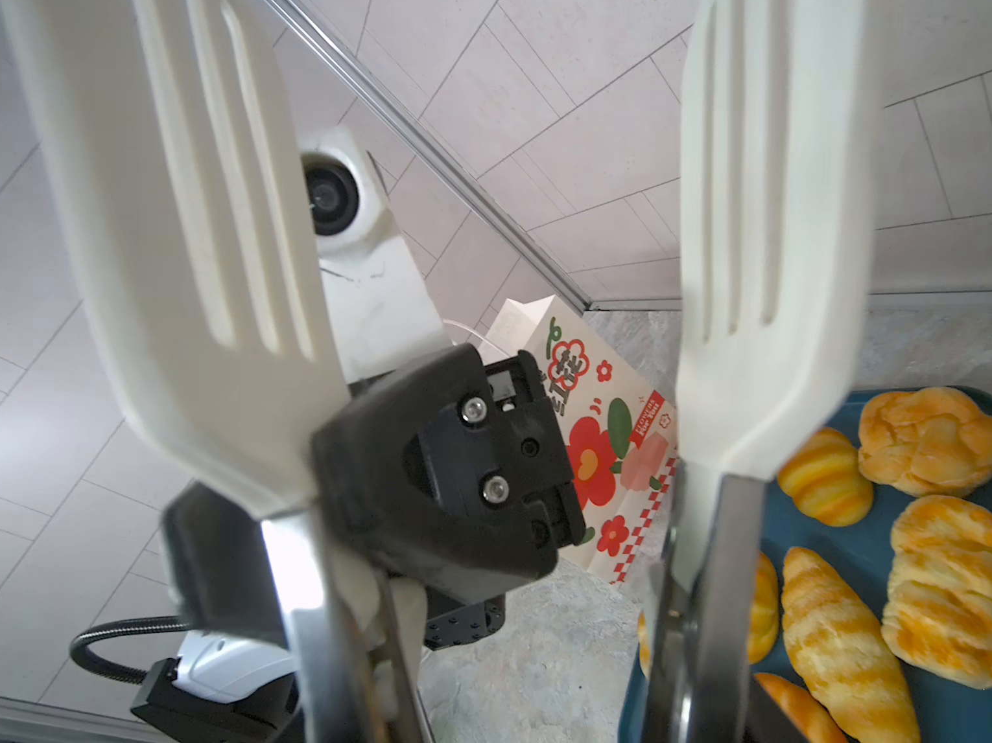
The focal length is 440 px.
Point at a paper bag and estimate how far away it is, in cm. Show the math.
Pixel: (618, 420)
Endpoints: (554, 296), (639, 545)
Span in pixels = √((639 - 554)² + (545 - 296)²) = 263 px
Real span ≈ 30.4 cm
Distance from the camera = focal length × real span / span in pixels = 440 × 30.4 / 263 = 50.9 cm
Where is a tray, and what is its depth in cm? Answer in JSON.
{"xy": [964, 714], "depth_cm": 28.2}
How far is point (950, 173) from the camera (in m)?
0.358
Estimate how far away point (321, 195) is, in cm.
13.4
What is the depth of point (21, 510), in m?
0.614
